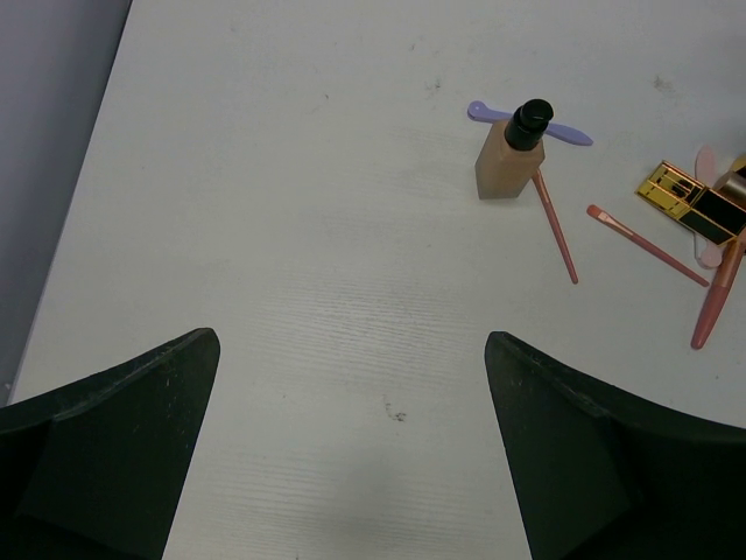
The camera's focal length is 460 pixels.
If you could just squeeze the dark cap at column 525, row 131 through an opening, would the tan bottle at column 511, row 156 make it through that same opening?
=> No
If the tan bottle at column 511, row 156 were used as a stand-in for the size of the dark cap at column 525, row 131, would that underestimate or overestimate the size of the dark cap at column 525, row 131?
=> Overestimate
